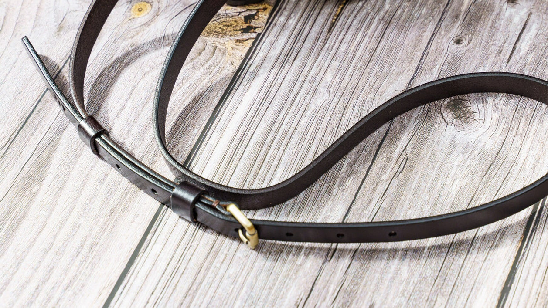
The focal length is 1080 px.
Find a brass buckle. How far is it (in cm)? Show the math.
Position in the image: (246, 224)
Opposite edges: (230, 203), (256, 246)
Size in pixels = √((256 − 230)² + (246 − 203)²) = 50 px
Physical size ≈ 2.2 cm
Depth = focal length × physical size ÷ size in pixels = 1080 × 2.2 ÷ 50 = 47.5 cm
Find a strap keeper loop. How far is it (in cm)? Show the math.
Position in the image: (185, 200)
Opposite edges: (185, 218), (186, 182)
Size in pixels = √((186 − 185)² + (218 − 182)²) = 36 px
Physical size ≈ 1.6 cm
Depth = focal length × physical size ÷ size in pixels = 1080 × 1.6 ÷ 36 = 48.0 cm
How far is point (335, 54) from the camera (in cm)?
55.7
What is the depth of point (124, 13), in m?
0.57
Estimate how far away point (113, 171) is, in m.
0.52
